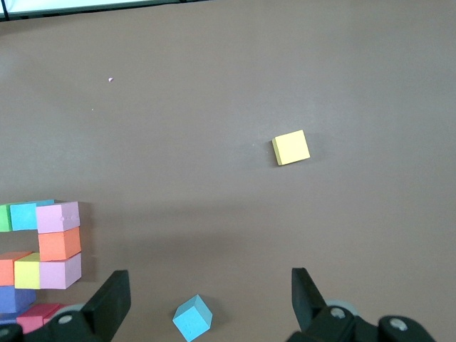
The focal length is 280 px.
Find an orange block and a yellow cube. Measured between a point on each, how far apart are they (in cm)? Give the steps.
Orange block: pixel (62, 245), depth ≈ 60.0 cm
Yellow cube: pixel (290, 146), depth ≈ 55.8 cm
Gap in the image plane ≈ 53.4 cm
Depth gap = 60.0 − 55.8 = 4.2 cm
Total distance = √(gap in the image plane² + depth gap²) = √(53.4² + 4.2²) = 53.6 cm
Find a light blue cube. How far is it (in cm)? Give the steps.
Pixel: (192, 320)
Edge pixels: (178, 328), (207, 308)
Size in the image = √((207 − 178)² + (328 − 308)²) = 35 px
True size ≈ 7.5 cm
Distance = focal length × true size ÷ size in the image = 280 × 7.5 ÷ 35 = 60.0 cm
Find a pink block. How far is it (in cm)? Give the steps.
Pixel: (55, 217)
Edge pixels: (56, 204), (59, 231)
Size in the image = √((59 − 56)² + (231 − 204)²) = 27 px
True size ≈ 6.1 cm
Distance = focal length × true size ÷ size in the image = 280 × 6.1 ÷ 27 = 63.3 cm
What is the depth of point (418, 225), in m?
0.612
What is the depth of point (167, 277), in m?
0.652
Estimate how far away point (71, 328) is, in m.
0.097
